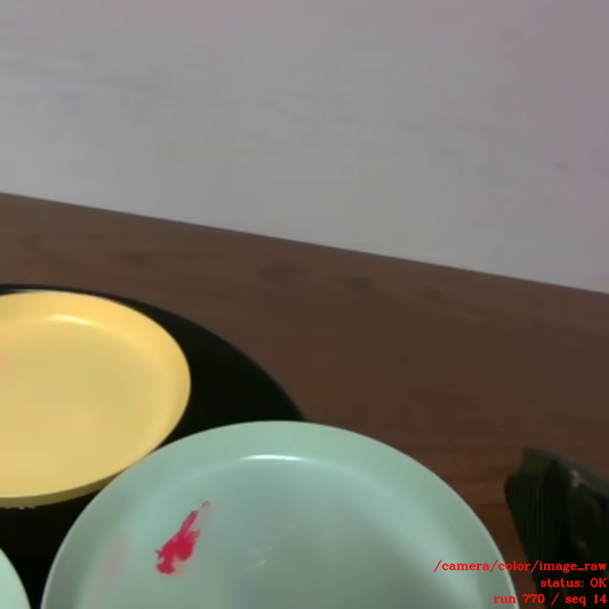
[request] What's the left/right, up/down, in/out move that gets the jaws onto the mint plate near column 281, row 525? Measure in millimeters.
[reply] right: 27, then down: 145, then forward: 133
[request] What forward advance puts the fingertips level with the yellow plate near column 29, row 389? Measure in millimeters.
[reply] 216
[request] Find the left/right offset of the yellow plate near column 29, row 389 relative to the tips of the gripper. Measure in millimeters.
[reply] left: 125
